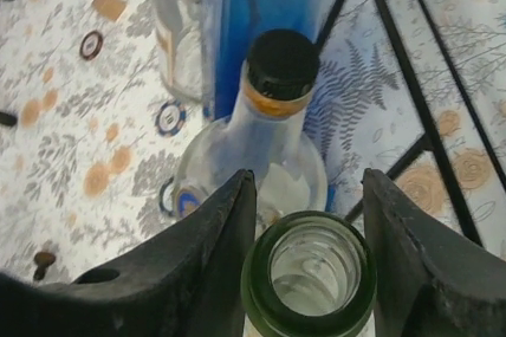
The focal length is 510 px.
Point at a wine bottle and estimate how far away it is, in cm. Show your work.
Location: (307, 282)
Edge pixels: (242, 301), (373, 305)
Apparent span = √((373 − 242)² + (305 − 301)²) = 131 px
Real span ≈ 2.9 cm
Depth = focal length × real span ÷ apparent span = 510 × 2.9 ÷ 131 = 11.3 cm
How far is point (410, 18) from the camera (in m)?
0.423
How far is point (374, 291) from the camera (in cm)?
11.5
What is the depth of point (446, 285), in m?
0.065
